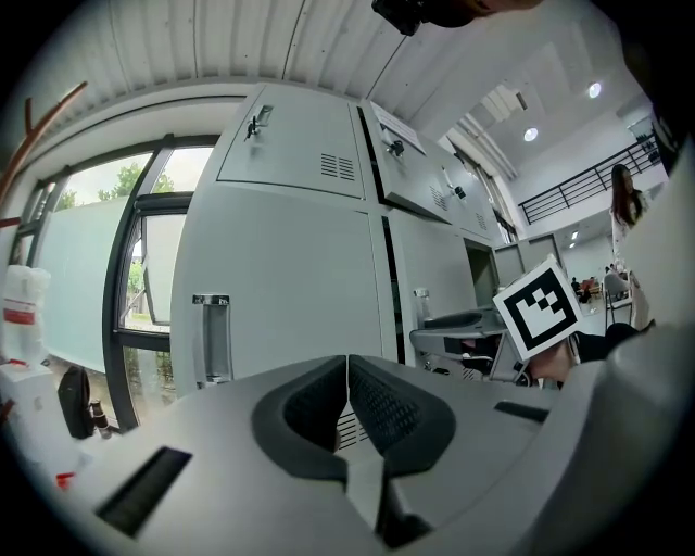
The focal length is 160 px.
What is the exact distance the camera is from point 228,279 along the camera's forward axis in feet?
0.554

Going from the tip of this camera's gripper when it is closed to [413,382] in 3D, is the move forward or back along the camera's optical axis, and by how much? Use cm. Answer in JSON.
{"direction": "back", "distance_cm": 4.2}

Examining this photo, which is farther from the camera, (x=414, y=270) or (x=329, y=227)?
(x=414, y=270)

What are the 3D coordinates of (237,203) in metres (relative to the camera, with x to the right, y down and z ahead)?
(-0.150, -0.099, 0.192)

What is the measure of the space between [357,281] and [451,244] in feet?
0.939

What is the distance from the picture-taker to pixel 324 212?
0.250 m

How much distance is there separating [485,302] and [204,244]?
2.853 ft

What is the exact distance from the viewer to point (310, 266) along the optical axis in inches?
8.64

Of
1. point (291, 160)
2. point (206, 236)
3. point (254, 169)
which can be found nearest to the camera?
point (206, 236)

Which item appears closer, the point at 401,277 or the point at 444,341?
the point at 444,341

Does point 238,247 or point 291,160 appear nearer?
point 238,247

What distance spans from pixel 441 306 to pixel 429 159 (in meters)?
0.502

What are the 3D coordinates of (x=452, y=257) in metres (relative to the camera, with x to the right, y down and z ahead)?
(0.255, -0.042, 0.356)

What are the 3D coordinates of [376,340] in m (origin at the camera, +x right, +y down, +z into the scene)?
(0.046, 0.100, 0.240)

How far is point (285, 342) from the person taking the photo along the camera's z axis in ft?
0.600

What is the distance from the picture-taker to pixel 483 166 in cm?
379.7

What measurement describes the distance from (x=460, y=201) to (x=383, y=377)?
0.632m

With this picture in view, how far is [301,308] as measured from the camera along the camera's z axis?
20.1 cm

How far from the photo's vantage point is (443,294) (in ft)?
1.010

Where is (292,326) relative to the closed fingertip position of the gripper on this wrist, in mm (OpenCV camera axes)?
(-74, 9, 82)

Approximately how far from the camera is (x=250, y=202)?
20.1 cm

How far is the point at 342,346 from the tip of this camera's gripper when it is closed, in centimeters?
11.5

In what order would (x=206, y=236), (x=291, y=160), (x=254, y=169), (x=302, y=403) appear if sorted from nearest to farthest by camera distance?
(x=302, y=403)
(x=206, y=236)
(x=254, y=169)
(x=291, y=160)

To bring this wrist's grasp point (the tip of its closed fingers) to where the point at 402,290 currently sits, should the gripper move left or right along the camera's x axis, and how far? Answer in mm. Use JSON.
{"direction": "right", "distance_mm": 84}

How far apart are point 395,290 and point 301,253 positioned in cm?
16.9

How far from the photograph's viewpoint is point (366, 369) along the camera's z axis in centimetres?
8.7

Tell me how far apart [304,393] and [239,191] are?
262 millimetres
